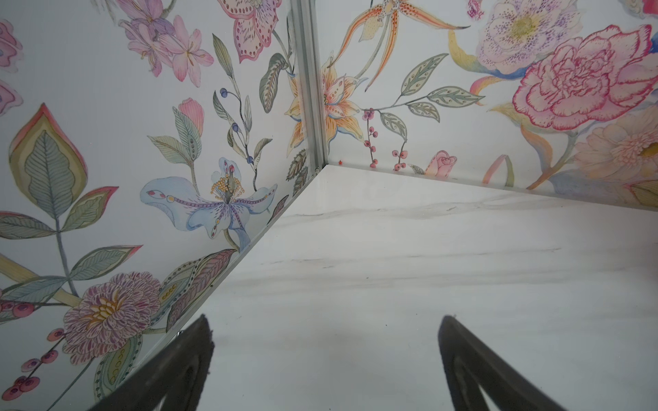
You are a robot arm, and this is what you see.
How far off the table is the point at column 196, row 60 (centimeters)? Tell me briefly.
It's 23.0 cm up.
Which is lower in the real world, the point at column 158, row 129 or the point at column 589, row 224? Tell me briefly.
The point at column 589, row 224 is lower.
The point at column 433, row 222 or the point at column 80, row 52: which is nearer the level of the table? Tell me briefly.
The point at column 433, row 222 is lower.
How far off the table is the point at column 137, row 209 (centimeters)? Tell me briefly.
It's 11.0 cm up.
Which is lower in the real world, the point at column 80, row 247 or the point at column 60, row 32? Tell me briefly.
It's the point at column 80, row 247.
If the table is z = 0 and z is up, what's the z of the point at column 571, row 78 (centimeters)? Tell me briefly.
Its height is 15.9 cm.
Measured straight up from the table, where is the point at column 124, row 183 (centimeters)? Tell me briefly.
It's 14.0 cm up.
